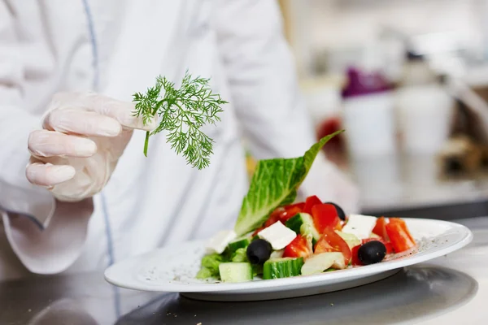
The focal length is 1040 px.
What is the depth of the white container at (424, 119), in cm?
228.5
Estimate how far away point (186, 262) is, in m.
0.830
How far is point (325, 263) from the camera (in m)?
0.814
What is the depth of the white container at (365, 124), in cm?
204.1
